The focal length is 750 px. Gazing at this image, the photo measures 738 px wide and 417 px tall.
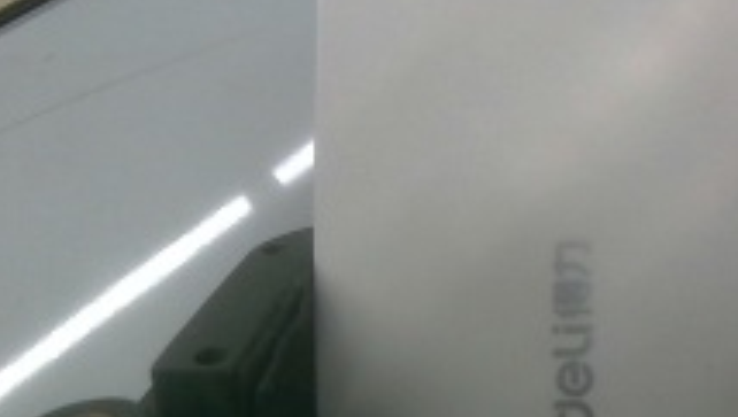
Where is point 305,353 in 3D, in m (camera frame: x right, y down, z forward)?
(-0.007, 0.016, 0.085)

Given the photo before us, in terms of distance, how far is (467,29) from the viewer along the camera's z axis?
0.092 metres

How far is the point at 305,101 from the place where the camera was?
0.560 ft

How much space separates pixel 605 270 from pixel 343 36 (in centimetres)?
4.3

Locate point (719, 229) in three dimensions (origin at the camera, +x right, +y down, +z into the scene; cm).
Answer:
(4.2, 0.2, 8.4)

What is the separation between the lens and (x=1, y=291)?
15.8 centimetres

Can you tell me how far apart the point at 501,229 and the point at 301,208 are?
0.275 ft

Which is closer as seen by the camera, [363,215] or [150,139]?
[363,215]

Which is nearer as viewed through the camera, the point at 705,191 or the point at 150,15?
the point at 705,191

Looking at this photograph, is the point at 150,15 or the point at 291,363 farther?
the point at 150,15

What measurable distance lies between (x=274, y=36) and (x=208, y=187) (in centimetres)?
3.7

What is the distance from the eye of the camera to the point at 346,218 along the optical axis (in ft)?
0.297

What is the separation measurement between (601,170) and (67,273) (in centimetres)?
11.5

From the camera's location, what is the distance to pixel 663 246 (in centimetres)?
8.4

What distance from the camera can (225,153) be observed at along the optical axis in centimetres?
16.7

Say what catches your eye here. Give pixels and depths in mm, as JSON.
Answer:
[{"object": "whiteboard", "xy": [18, 232], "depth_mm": 161}]

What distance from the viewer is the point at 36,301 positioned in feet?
0.519

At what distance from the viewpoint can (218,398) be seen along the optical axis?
0.070 metres
